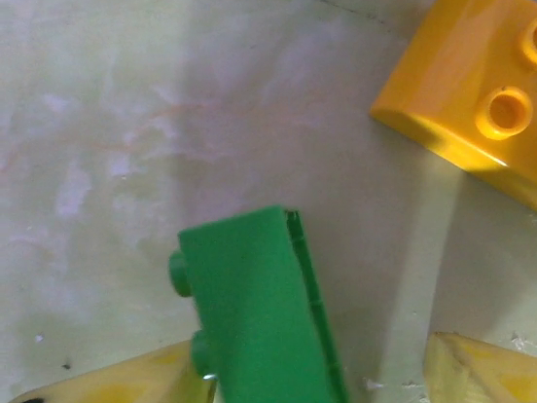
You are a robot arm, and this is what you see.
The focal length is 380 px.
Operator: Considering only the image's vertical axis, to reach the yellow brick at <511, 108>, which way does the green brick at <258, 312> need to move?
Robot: Up.
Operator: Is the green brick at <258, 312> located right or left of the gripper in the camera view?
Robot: Left.
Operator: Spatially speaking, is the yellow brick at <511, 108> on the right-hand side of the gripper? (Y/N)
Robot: Y.
